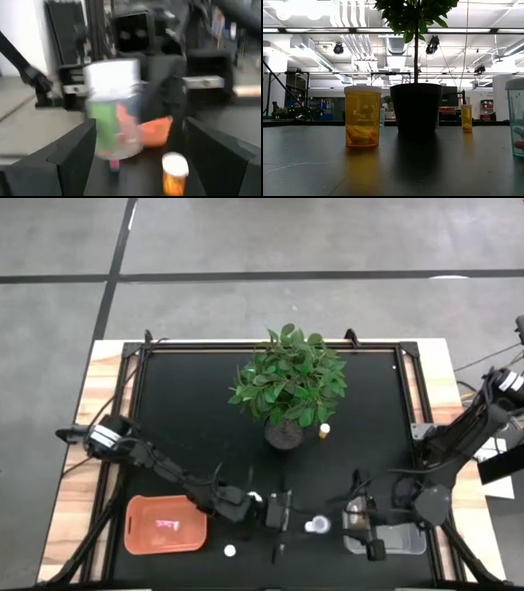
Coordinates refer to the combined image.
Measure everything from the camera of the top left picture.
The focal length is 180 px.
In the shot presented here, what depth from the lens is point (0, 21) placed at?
127.62 inches

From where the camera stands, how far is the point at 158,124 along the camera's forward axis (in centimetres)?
43.7

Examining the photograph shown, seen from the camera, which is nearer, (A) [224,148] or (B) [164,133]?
(A) [224,148]

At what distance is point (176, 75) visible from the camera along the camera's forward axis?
0.154 m

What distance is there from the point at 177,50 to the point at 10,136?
7.552 feet

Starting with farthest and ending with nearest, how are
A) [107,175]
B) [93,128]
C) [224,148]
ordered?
1. [107,175]
2. [93,128]
3. [224,148]

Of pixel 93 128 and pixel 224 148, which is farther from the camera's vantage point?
pixel 93 128

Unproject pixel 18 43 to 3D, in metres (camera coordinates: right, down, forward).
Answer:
(-2.237, -1.088, 3.423)

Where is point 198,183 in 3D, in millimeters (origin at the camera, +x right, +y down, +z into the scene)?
(137, 172, 358)

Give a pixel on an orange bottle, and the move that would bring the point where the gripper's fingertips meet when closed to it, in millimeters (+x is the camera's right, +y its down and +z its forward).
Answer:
(174, 171), offset (68, 108, 194)

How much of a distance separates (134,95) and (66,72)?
0.430ft

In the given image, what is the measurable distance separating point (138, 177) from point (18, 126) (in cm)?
228.3

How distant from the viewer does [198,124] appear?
91mm

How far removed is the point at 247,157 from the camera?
6.0 centimetres

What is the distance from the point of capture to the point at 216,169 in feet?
0.247

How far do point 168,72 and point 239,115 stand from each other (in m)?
0.581

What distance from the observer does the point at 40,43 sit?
3491 mm

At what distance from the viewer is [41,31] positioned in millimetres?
3424
